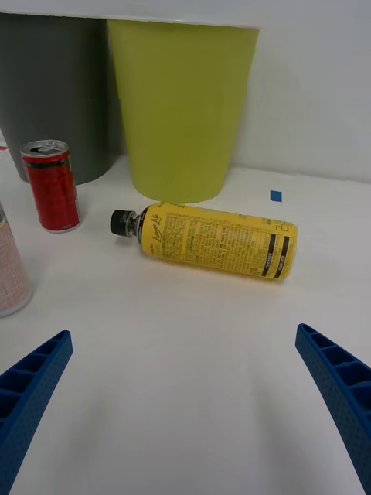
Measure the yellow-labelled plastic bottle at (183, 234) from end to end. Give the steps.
Actual size ≈ 20.4 cm
Edge pixels: (111, 223), (294, 252)
Size in pixels = √((294 − 111)² + (252 − 223)²) = 185 px
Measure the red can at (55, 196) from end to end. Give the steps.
Actual size ≈ 11.2 cm
Edge pixels: (42, 141), (64, 231)
Size in pixels = √((64 − 42)² + (231 − 141)²) = 93 px
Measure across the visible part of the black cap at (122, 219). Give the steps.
Actual size ≈ 2.8 cm
Edge pixels: (120, 234), (124, 211)
Size in pixels = √((124 − 120)² + (234 − 211)²) = 23 px
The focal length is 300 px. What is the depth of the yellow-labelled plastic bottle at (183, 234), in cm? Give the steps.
Distance = focal length × actual size / size in pixels = 300 × 20.4 / 185 = 33.1 cm
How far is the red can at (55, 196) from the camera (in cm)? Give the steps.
Distance = focal length × actual size / size in pixels = 300 × 11.2 / 93 = 36.1 cm
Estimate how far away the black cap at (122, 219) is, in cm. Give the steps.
Distance = focal length × actual size / size in pixels = 300 × 2.8 / 23 = 36.5 cm
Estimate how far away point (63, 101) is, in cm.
41.3
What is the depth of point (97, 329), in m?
0.280
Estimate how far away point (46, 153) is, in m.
0.340
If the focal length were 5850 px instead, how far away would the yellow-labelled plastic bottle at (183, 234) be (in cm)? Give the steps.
Distance = focal length × actual size / size in pixels = 5850 × 20.4 / 185 = 645.1 cm
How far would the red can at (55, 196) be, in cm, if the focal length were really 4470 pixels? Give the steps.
Distance = focal length × actual size / size in pixels = 4470 × 11.2 / 93 = 538.3 cm
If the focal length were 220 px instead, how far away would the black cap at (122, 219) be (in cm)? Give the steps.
Distance = focal length × actual size / size in pixels = 220 × 2.8 / 23 = 26.8 cm
